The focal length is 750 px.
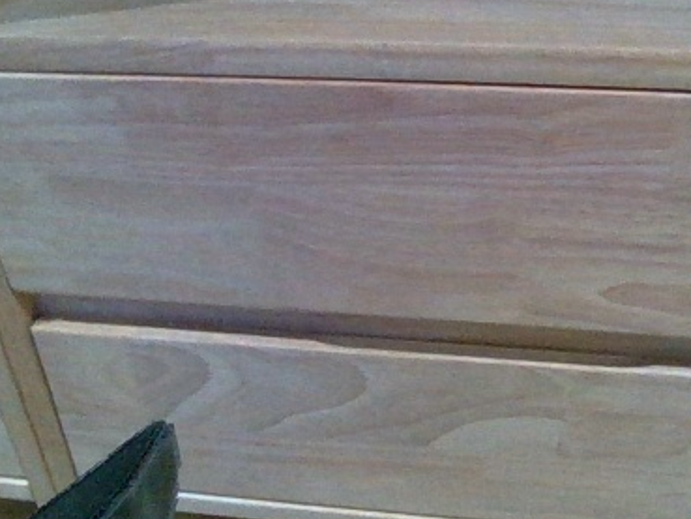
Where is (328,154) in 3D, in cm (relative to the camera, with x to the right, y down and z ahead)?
(-0.7, -5.0, 36.1)

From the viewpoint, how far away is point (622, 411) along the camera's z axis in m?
0.41

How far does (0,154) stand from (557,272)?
0.959 ft

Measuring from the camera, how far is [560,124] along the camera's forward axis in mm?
328

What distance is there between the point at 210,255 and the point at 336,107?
11.5cm

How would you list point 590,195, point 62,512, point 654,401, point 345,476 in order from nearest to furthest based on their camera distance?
point 62,512
point 590,195
point 654,401
point 345,476

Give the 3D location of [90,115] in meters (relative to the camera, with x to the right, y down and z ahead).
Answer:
(-0.123, -0.070, 0.379)

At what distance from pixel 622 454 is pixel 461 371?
112mm

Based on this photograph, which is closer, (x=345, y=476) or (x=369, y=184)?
(x=369, y=184)

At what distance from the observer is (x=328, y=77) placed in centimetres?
34.5

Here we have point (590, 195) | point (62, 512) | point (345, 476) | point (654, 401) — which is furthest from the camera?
point (345, 476)

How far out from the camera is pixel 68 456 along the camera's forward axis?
0.53 metres

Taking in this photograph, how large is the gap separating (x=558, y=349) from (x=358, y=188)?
0.488 feet

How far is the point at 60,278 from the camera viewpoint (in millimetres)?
443

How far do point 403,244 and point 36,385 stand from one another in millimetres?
273

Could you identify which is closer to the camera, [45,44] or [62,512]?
[62,512]

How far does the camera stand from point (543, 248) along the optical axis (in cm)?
36.4

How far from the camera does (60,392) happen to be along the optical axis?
0.50 m

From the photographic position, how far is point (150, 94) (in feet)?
1.20

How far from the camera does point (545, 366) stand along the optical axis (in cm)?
40.8

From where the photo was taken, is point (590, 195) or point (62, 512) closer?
point (62, 512)

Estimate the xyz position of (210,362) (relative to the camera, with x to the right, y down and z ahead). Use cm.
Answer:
(-8.0, 6.2, 45.8)

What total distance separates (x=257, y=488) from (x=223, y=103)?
0.28m
